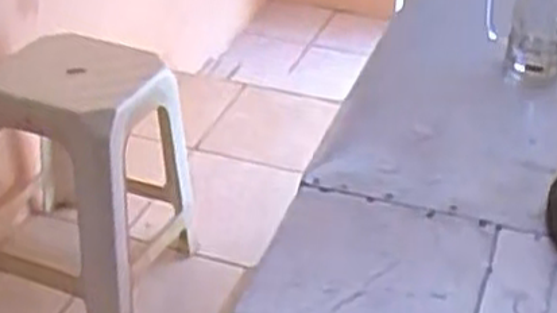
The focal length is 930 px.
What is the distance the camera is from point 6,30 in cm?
174.3

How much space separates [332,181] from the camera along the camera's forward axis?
87.2 centimetres

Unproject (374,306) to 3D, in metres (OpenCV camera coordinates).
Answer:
(0.074, 0.116, 0.722)

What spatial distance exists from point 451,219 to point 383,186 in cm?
7.3

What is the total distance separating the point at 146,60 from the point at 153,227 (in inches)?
17.35

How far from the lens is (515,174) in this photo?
0.892m

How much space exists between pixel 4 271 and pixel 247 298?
1.200 metres

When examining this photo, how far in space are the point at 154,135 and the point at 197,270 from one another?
0.292 m

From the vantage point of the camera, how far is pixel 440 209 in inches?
32.77

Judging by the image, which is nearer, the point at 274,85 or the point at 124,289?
the point at 124,289

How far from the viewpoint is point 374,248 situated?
0.790 metres

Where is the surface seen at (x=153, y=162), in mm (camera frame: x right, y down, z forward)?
(-257, 12, 1916)

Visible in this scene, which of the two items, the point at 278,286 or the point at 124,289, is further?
the point at 124,289

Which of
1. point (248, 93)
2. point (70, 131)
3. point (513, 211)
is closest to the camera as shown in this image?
point (513, 211)

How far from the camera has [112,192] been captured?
175.5cm

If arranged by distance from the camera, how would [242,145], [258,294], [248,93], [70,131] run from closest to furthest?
1. [258,294]
2. [70,131]
3. [242,145]
4. [248,93]

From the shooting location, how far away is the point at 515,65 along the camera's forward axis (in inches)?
44.03

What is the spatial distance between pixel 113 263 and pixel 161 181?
257mm

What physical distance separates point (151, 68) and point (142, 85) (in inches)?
1.67

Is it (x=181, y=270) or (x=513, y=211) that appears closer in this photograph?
(x=513, y=211)

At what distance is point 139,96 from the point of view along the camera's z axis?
1.792 meters

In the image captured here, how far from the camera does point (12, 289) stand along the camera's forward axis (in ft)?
5.928

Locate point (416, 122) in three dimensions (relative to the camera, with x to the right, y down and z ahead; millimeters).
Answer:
(148, -37, 995)
